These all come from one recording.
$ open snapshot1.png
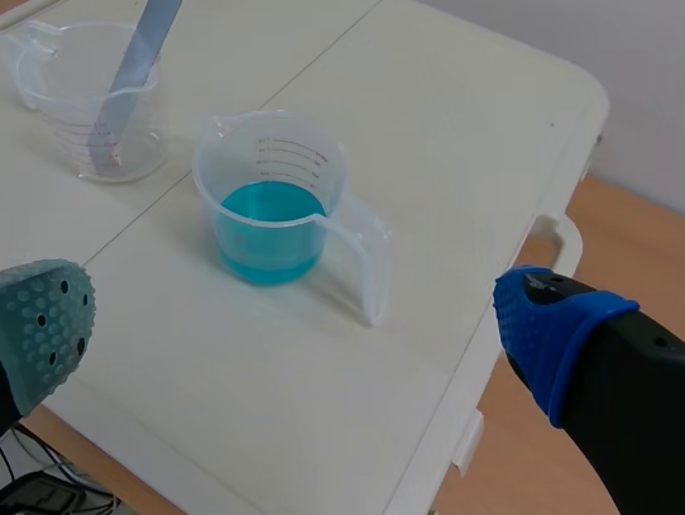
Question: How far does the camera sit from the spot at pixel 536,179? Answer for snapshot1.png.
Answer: approx. 43.7 centimeters

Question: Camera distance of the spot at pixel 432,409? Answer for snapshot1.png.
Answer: approx. 31.4 centimeters

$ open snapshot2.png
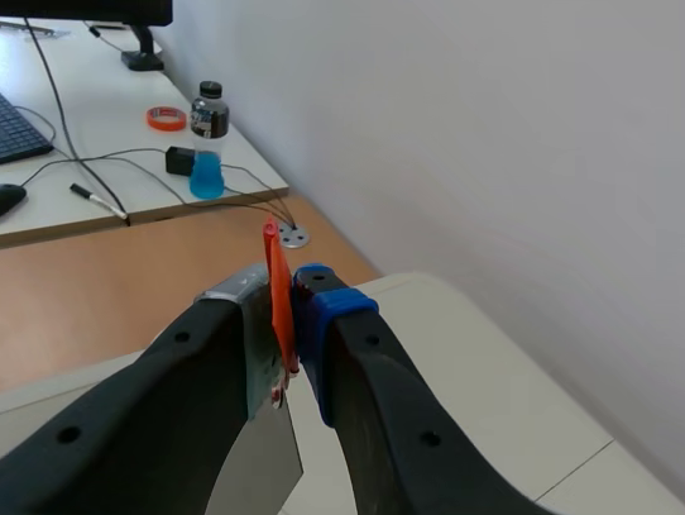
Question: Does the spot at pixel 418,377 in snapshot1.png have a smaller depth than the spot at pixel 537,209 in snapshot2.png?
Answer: yes

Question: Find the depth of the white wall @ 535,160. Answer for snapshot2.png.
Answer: approx. 62.3 centimeters

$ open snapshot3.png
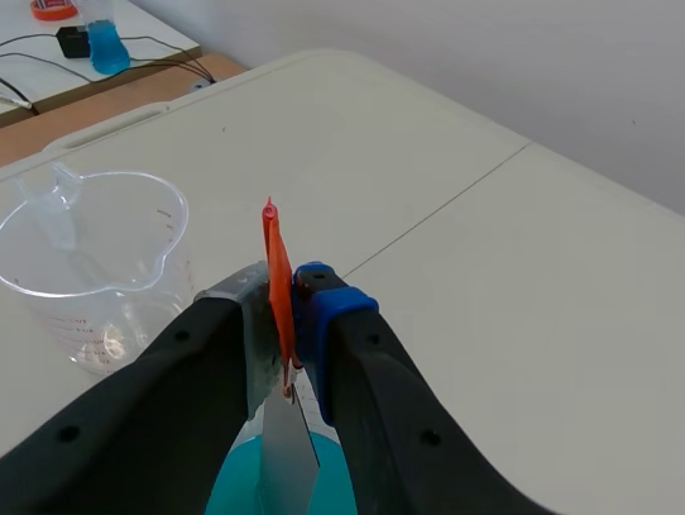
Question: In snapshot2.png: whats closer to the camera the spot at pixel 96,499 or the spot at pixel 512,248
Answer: the spot at pixel 96,499

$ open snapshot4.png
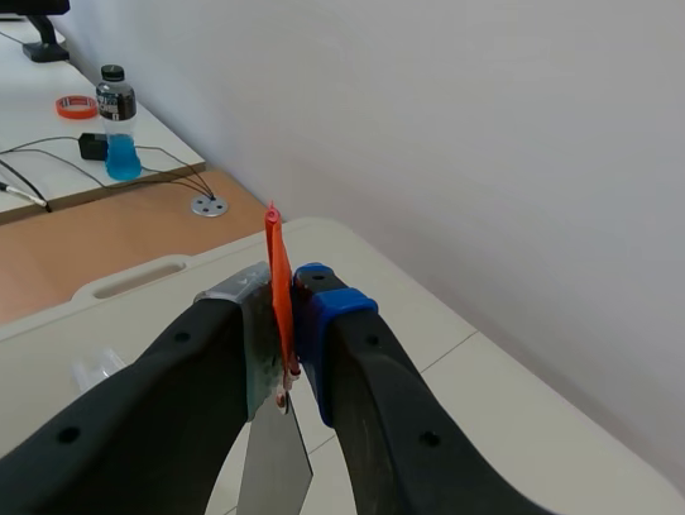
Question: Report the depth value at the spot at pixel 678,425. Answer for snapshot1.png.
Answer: approx. 6.6 centimeters

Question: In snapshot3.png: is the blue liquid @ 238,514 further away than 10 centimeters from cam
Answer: yes

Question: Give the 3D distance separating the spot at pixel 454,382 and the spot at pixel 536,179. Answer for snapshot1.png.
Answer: approx. 21.2 centimeters

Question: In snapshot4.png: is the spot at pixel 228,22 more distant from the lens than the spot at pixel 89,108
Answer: no

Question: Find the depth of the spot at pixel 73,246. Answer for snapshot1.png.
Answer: approx. 35.1 centimeters

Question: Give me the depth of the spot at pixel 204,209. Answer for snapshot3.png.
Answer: approx. 38.0 centimeters

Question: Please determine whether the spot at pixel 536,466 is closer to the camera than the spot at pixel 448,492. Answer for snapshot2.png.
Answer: no

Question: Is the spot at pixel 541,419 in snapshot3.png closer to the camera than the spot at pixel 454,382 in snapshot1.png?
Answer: yes

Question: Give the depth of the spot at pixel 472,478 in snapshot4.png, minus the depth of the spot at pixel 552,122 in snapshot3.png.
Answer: -52.8 centimeters

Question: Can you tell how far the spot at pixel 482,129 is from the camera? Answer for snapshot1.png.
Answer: approx. 46.5 centimeters

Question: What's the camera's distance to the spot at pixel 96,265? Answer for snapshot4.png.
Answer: approx. 83.9 centimeters

